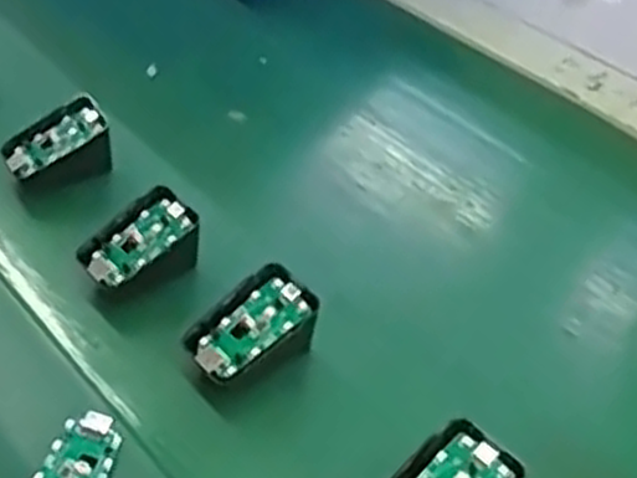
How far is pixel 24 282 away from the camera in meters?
0.557

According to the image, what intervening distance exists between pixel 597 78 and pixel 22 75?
41.6 centimetres

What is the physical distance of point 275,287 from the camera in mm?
508

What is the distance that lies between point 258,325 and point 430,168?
0.667 ft

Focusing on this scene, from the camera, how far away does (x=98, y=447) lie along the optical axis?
1.480 feet

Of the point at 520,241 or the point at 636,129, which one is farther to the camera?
the point at 636,129

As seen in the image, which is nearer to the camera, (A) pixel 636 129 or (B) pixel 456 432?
(B) pixel 456 432

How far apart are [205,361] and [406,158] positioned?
0.233m

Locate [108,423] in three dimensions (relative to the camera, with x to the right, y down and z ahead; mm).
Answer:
(-105, 93, 465)

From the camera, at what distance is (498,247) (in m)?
0.597

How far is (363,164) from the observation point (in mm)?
640

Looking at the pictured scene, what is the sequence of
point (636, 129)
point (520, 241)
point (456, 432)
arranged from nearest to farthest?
point (456, 432)
point (520, 241)
point (636, 129)

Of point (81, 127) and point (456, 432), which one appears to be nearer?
point (456, 432)

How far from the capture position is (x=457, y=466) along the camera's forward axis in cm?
43.4

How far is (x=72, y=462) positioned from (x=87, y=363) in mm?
77

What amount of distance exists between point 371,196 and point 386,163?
0.038 m

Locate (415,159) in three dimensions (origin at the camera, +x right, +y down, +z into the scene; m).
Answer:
(0.064, -0.053, 0.650)

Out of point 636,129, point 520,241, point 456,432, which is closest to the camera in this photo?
point 456,432

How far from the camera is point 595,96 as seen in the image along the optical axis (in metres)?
0.696

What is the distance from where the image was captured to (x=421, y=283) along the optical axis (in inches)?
22.93

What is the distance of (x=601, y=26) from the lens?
30.21 inches

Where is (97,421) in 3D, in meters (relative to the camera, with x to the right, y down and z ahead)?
(-0.110, 0.091, 0.463)

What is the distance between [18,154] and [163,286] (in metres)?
0.143
